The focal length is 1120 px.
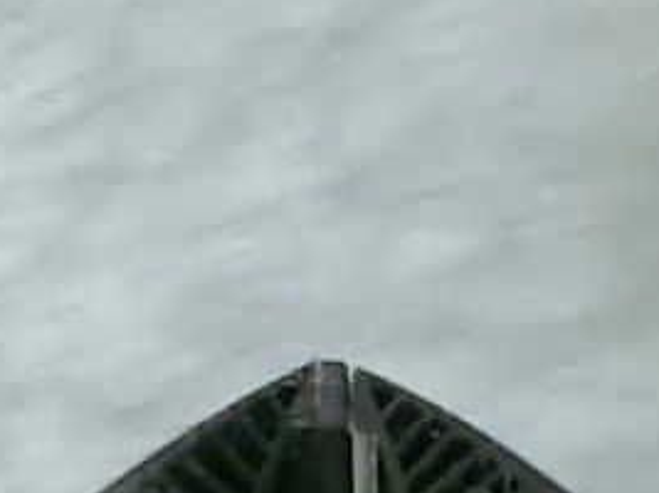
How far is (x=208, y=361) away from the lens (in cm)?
21.6

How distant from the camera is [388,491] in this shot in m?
0.105

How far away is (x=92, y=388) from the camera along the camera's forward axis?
216 mm

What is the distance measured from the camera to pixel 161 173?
212 mm

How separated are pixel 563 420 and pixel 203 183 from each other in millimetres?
83

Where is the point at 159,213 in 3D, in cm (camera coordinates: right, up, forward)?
(-3.2, 0.6, 21.3)

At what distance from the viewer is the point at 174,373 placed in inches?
8.50

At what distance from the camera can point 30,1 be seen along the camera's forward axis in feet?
0.685

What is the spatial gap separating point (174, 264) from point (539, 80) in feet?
0.255

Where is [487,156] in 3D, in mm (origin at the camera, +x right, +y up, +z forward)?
(30, 17, 213)

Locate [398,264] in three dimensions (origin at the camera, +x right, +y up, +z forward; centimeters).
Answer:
(1.3, -0.4, 21.5)

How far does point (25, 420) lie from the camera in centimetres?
21.6

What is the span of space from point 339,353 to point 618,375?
0.055m

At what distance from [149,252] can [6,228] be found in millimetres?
26

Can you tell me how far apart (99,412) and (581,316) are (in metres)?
0.093

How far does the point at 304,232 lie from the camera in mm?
214

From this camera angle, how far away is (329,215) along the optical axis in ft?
0.700

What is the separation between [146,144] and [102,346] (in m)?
0.039
